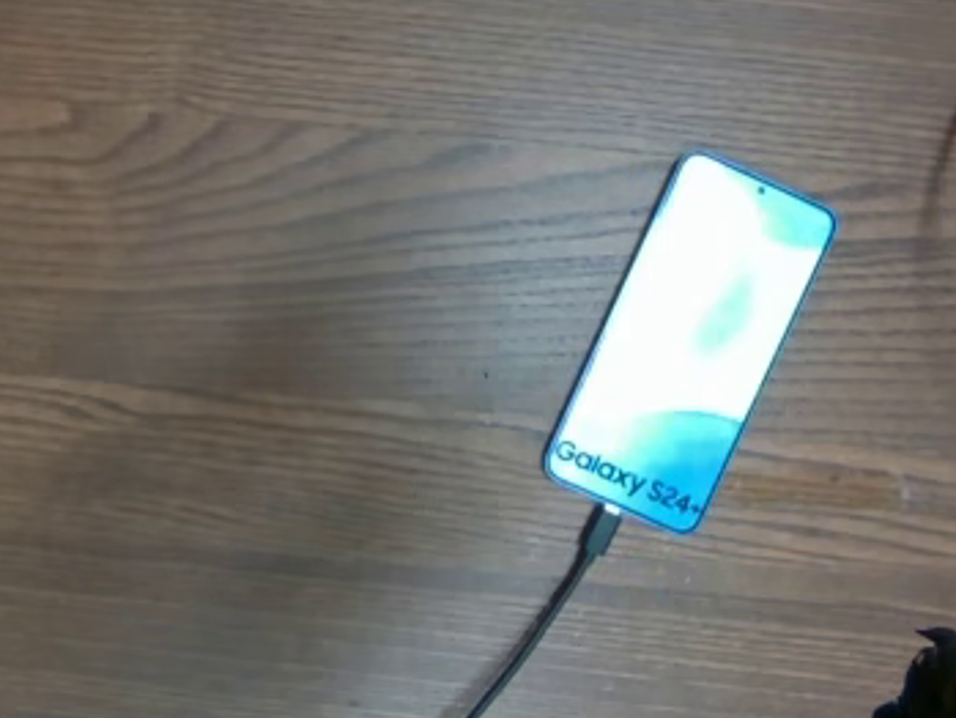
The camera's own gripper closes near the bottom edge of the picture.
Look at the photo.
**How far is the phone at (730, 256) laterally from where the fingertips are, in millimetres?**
139 millimetres to the right

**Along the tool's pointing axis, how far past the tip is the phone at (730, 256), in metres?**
0.307 metres

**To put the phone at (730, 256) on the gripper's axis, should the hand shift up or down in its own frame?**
down

